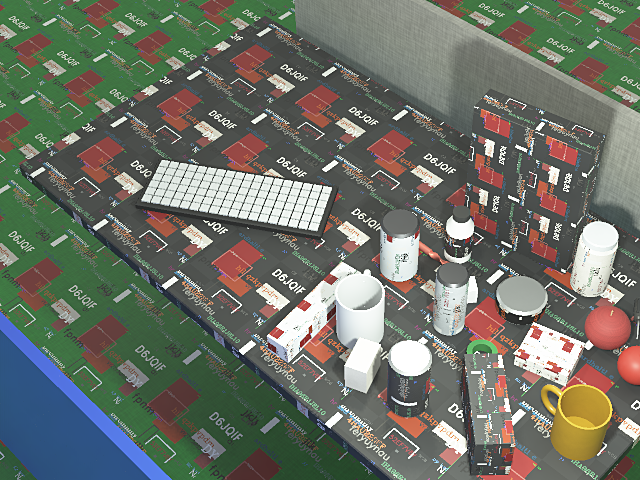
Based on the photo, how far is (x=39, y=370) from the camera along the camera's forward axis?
158.4 cm

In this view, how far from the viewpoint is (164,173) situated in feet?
6.52

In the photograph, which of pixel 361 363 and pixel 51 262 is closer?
pixel 361 363

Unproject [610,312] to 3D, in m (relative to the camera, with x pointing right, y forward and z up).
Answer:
(0.466, 1.667, -0.116)

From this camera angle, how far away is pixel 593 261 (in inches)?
66.93

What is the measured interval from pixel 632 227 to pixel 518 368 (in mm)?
488

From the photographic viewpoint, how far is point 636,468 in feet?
7.33

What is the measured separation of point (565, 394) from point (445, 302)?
0.781 feet

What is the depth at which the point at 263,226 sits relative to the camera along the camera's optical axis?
1890 millimetres

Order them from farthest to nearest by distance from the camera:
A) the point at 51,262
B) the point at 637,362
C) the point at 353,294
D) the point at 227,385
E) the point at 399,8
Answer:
the point at 51,262, the point at 227,385, the point at 399,8, the point at 353,294, the point at 637,362

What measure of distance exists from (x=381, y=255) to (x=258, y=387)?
2.416 ft

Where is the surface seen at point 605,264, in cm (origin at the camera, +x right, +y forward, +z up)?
(46.8, 170.5, -4.0)

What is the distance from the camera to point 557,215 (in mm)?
1724

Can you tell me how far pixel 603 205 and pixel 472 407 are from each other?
0.68 metres

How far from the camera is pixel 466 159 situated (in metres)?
2.01

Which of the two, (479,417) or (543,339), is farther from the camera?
(543,339)

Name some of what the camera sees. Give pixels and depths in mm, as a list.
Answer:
- box (487, 414): 1521 mm
- mug (359, 299): 1736 mm

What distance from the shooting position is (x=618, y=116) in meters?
1.87
